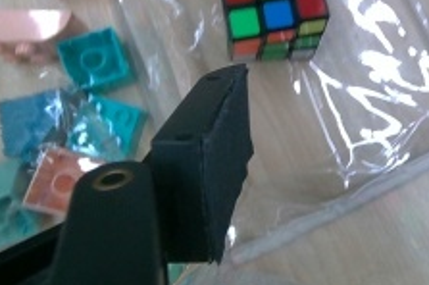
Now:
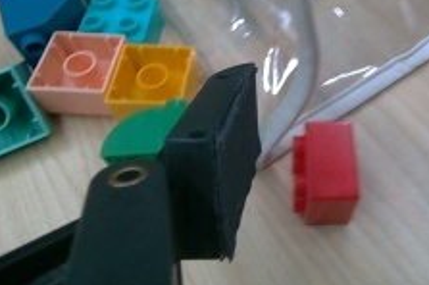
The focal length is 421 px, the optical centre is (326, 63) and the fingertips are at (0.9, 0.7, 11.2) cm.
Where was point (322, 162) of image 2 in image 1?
out of view
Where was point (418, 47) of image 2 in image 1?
[359, 192]
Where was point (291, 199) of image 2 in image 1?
out of view
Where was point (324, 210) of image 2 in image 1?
out of view
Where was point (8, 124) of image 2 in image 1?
[7, 224]
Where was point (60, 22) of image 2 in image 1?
[51, 137]
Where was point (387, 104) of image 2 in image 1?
[314, 241]
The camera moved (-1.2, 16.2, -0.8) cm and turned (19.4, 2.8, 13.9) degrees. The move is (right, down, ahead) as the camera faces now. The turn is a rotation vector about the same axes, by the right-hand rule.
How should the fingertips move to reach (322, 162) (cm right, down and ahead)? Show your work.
Match in image 1: out of view, so can't triangulate
Estimated depth ≈ 15.5 cm
Right of the camera = (x − centre x) × depth ÷ focal length = (322 − 326) × 15.5 ÷ 421 = -0.1 cm
Down from the camera = (y − centre y) × depth ÷ focal length = (162 − 63) × 15.5 ÷ 421 = 3.6 cm
Offset = (right, down, depth) − fingertips = (-0.1, 3.6, 15.5) − (0.9, 0.7, 11.2) = (-1.0, 2.9, 4.3) cm
Between the fingers? no
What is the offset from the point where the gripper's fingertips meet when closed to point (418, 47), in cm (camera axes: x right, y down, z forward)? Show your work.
Match in image 1: (359, 192)
Lens distortion: small
Corrected for the turn = (359, 192) rotated by (-19.4, -2.8, -13.9) degrees = (397, 359)
Shift in y = 359 − 47 = 312 px
Pixels from centre = 359 − 63 = 296 px
Depth = (focal length × move down − pixels from centre × move ahead) ÷ shift = (421 × 16.2 − 296 × (-0.8)) ÷ 312 = (6820.2 − (-236.8)) ÷ 312 = 7057 ÷ 312 = 22.6 cm
Right of the camera = (x − centre x) × depth ÷ focal length = (418 − 326) × 22.6 ÷ 421 = 4.9 cm
Down from the camera = (y − centre y) × depth ÷ focal length = (47 − 63) × 22.6 ÷ 421 = -0.9 cm
Offset = (right, down, depth) − fingertips = (4.9, -0.9, 22.6) − (0.9, 0.7, 11.2) = (4.0, -1.6, 11.4) cm
Between the fingers? no
